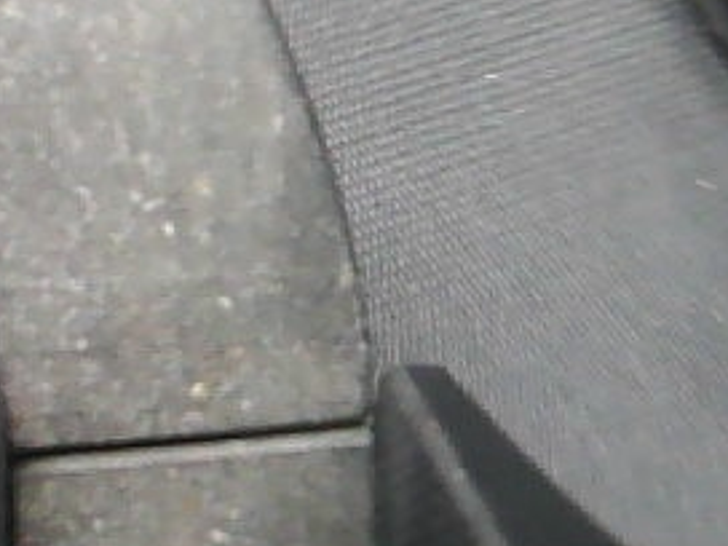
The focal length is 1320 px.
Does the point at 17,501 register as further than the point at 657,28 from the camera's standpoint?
No

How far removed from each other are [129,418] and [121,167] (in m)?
0.022

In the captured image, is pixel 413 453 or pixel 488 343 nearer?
pixel 413 453

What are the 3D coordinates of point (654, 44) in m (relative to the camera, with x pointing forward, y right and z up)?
(0.276, 0.059, 0.047)

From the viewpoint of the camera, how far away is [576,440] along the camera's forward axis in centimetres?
25.6

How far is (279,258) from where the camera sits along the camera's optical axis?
11.9 centimetres

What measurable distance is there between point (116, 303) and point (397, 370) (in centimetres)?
2.5

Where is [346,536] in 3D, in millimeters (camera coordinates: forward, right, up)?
(120, -2, -23)

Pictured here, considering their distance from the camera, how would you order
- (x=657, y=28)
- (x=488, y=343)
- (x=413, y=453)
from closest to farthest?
(x=413, y=453) → (x=488, y=343) → (x=657, y=28)

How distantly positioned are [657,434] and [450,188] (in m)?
0.059

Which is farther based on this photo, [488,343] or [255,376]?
[488,343]

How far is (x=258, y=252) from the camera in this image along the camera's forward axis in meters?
0.118

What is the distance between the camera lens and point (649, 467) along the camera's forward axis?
260 millimetres

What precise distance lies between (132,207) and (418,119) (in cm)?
14.5

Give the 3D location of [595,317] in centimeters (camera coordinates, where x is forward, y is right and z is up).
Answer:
(26.1, 4.3, -0.8)

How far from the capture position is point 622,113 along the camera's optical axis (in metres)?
0.271

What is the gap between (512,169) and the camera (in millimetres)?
261

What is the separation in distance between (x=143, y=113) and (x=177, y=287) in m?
0.016

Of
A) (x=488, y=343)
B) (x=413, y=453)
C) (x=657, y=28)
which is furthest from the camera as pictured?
(x=657, y=28)

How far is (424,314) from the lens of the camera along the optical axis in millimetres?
250

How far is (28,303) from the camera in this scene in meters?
0.117

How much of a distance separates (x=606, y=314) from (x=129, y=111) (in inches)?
6.37

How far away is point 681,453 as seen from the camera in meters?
0.262
